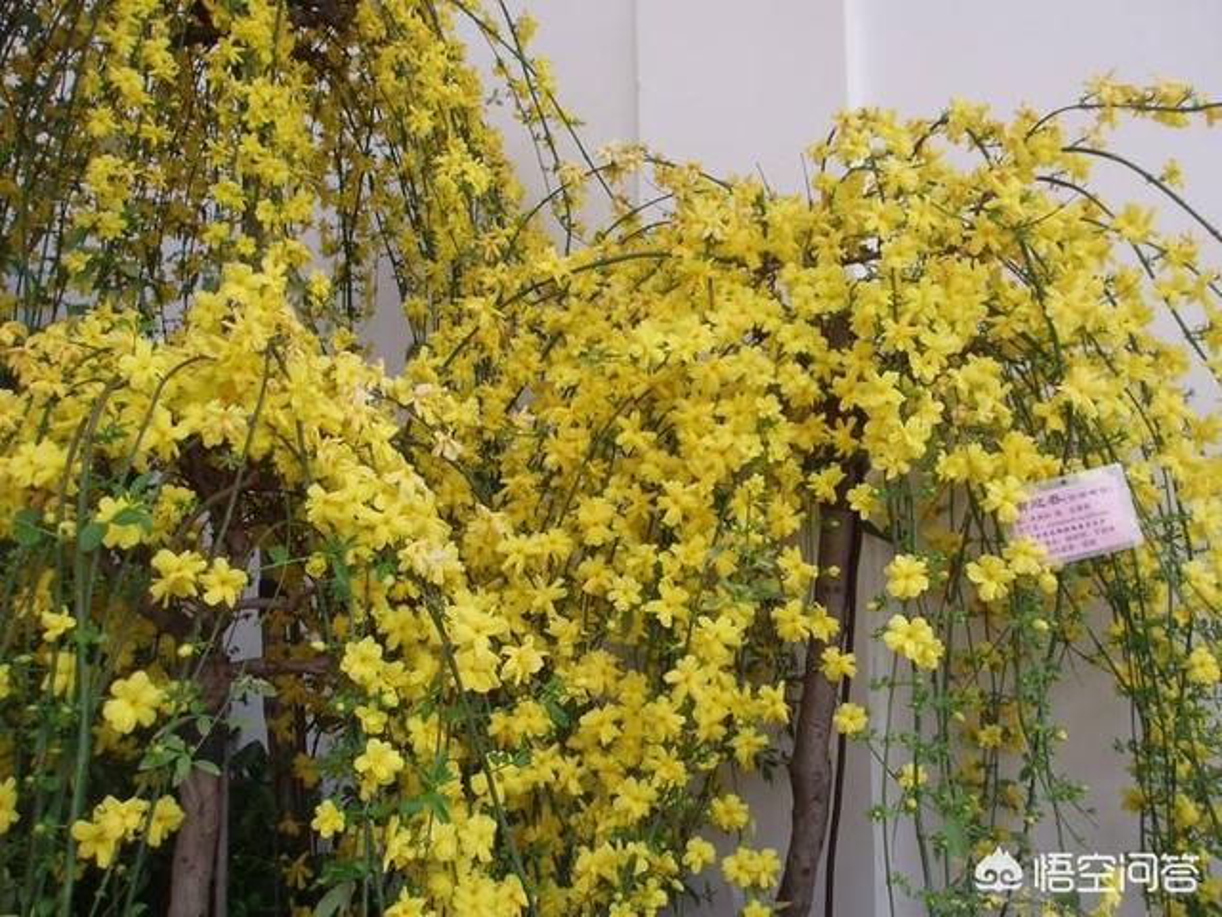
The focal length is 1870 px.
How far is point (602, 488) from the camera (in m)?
1.49
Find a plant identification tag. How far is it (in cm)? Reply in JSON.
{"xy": [1081, 514], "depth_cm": 134.0}
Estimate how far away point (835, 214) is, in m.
1.46
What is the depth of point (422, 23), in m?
1.68
